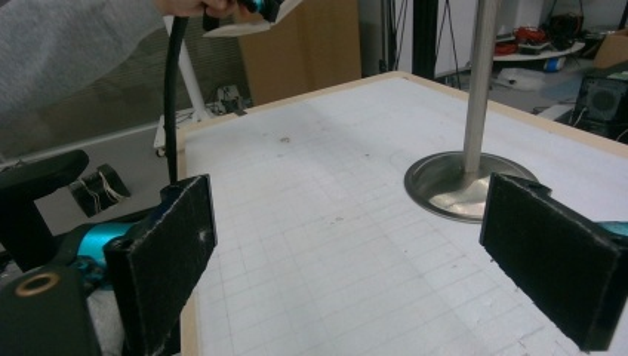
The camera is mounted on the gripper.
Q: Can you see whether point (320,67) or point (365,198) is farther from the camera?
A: Point (320,67).
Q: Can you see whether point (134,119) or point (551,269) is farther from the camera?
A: Point (134,119).
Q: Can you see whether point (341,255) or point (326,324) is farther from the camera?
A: Point (341,255).
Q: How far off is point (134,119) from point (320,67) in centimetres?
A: Roughly 182.3 centimetres.
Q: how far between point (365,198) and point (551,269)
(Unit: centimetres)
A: Roughly 31.7 centimetres.
